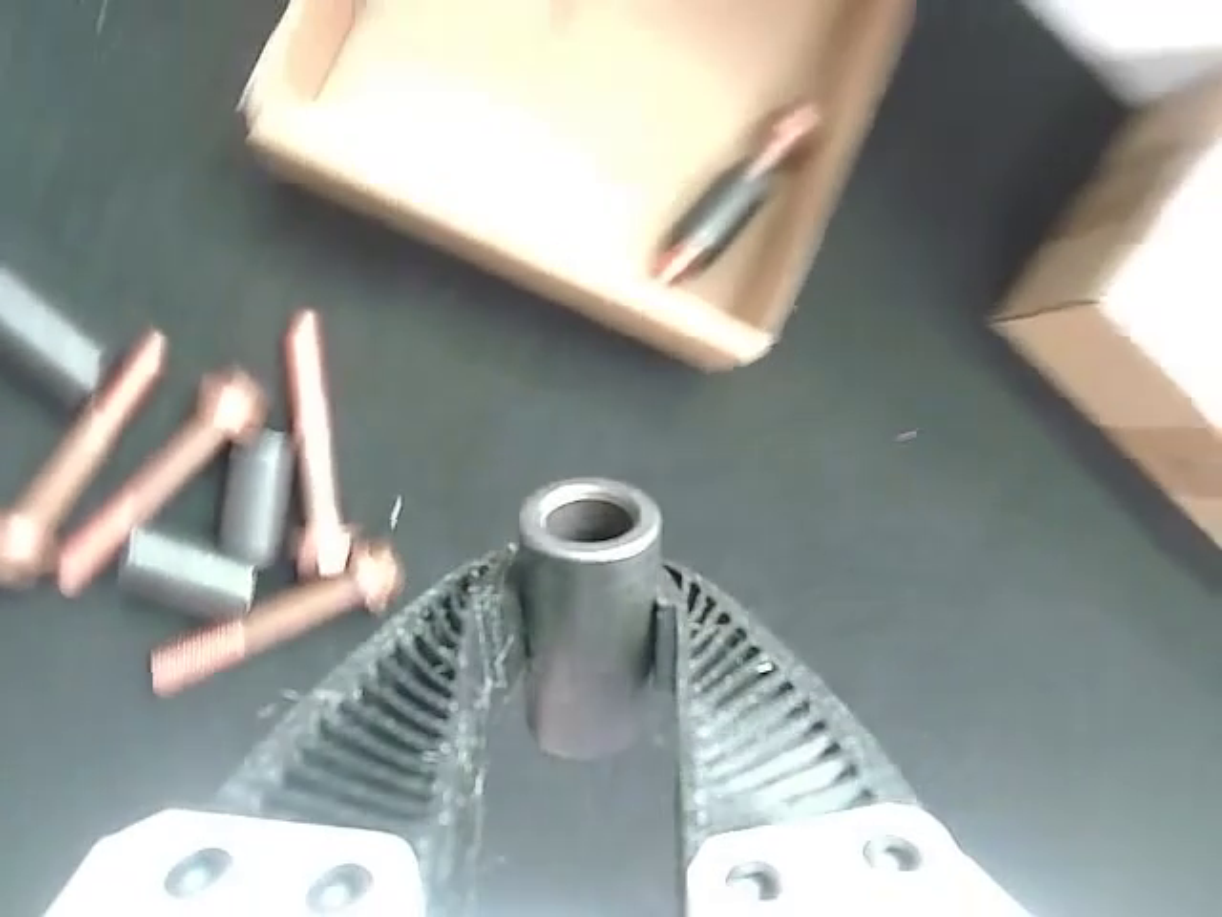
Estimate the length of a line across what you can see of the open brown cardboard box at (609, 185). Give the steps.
Real span ≈ 16.8 cm
Edges: (302, 185), (842, 185)
Span in the image = 842 - 302 = 540 px
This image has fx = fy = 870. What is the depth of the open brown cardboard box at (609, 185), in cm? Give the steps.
Depth = focal length * real span / span in the image = 870 * 16.8 / 540 = 27.1 cm
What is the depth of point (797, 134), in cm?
30.0
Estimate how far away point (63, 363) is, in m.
0.242
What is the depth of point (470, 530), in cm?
28.6
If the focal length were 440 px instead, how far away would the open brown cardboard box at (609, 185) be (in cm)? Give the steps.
Depth = focal length * real span / span in the image = 440 * 16.8 / 540 = 13.7 cm
